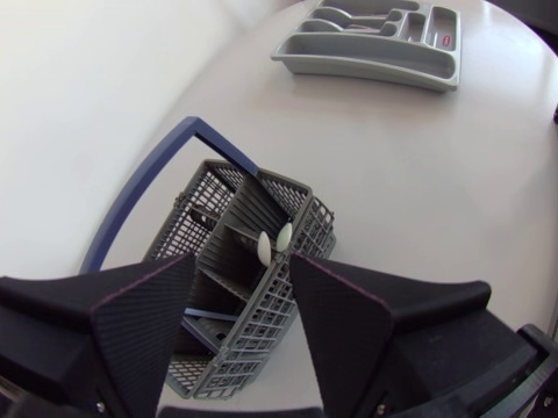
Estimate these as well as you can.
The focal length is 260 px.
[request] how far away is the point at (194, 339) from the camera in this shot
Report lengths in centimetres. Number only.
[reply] 25.4
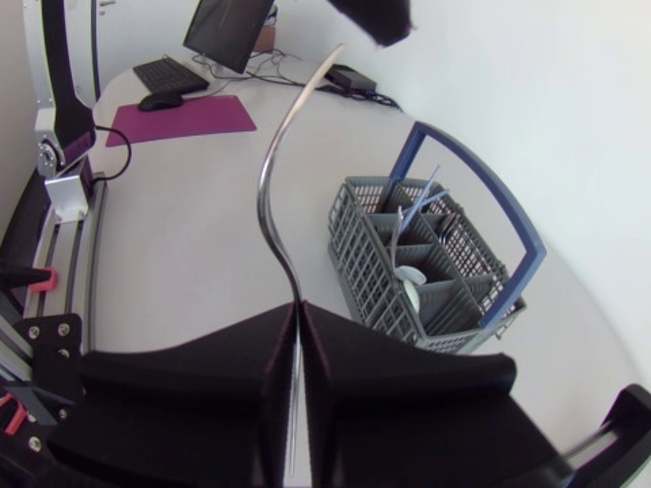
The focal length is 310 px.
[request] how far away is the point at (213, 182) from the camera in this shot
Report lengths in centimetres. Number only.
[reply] 49.5
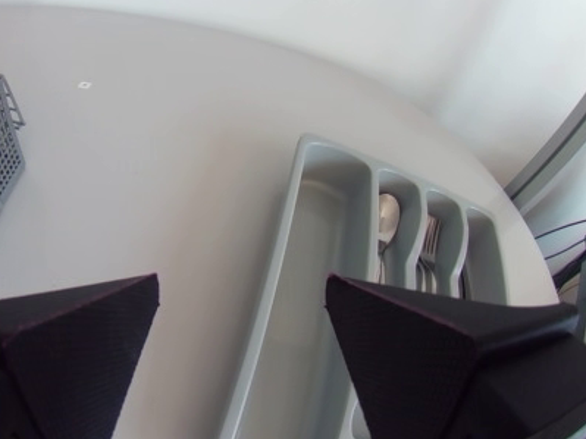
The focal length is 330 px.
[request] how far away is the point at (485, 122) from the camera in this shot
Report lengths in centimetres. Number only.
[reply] 70.2
